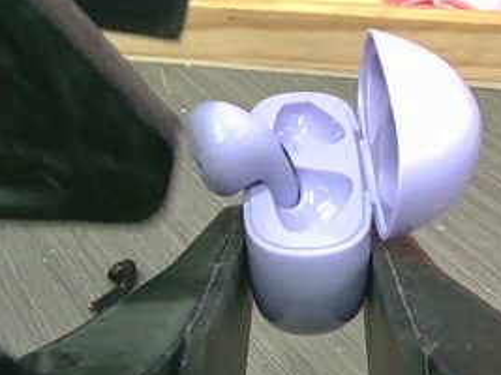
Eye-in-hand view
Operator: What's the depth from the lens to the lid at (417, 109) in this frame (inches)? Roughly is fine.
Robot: Maybe 4 inches.
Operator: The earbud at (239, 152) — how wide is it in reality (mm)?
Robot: 16 millimetres or so.
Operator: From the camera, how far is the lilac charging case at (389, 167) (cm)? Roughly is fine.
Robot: That's 11 centimetres.
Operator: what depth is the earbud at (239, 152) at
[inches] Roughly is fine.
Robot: Depth: 5 inches.
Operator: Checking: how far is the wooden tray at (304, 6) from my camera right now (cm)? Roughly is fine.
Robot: Looks like 50 centimetres.
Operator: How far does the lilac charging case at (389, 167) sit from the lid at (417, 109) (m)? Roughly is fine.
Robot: Approximately 0.01 metres.
